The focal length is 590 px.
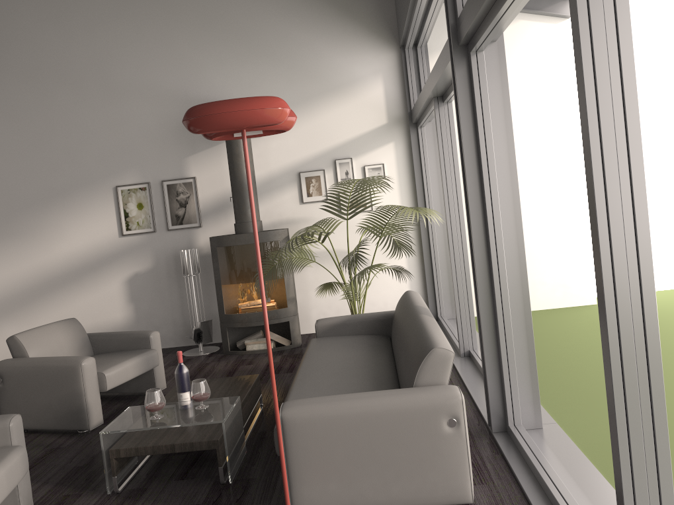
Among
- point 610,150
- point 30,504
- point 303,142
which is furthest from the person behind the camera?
point 303,142

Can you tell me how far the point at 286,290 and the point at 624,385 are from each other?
14.9 ft

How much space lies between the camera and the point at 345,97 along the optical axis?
6.49 meters

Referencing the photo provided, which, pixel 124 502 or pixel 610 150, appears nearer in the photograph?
pixel 610 150

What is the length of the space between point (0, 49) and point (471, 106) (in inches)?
233

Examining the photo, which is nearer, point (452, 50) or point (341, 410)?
point (341, 410)

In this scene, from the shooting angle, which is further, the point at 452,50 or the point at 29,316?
the point at 29,316

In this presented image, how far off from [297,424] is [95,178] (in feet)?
16.7

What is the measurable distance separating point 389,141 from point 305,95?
108cm

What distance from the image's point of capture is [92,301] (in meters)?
6.83

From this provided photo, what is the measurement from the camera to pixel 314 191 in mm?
6584

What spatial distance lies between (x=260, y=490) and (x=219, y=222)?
405cm

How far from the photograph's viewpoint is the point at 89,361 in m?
4.21

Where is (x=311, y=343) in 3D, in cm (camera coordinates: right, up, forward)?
(-19, -68, 439)

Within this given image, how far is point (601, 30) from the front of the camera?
1.65 m

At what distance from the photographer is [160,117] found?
21.7 ft

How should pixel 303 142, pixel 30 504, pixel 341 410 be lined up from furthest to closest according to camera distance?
pixel 303 142 → pixel 30 504 → pixel 341 410

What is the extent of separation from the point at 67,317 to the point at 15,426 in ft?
13.6

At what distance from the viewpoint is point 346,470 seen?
8.66 feet

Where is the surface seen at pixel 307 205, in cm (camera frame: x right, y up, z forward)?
(-34, 54, 662)

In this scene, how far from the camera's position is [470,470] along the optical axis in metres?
2.64

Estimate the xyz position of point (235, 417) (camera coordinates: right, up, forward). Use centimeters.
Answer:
(-58, -94, 339)

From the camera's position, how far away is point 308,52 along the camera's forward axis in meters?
6.47
